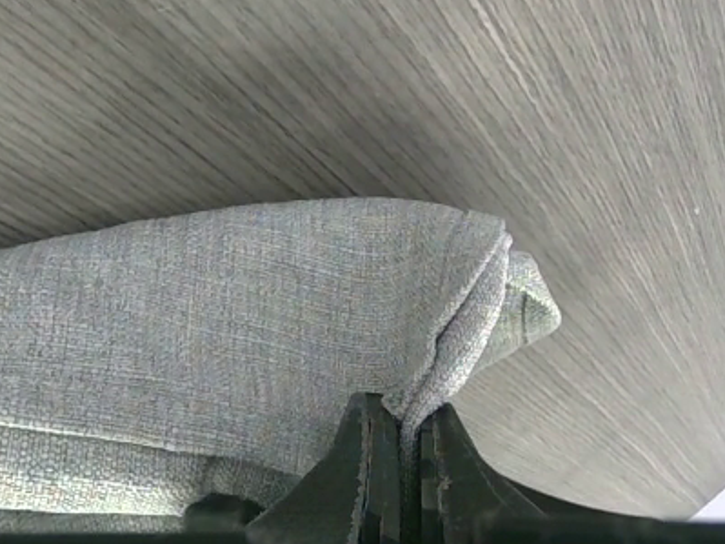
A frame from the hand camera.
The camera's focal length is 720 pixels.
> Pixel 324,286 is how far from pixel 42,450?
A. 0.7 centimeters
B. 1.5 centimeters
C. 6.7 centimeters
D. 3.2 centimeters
C.
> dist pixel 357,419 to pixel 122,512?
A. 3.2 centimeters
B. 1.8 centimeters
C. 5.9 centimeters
C.
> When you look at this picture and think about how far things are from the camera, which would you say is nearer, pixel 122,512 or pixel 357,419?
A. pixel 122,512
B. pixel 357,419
B.
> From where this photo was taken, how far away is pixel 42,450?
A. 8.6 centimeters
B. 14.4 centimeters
B.
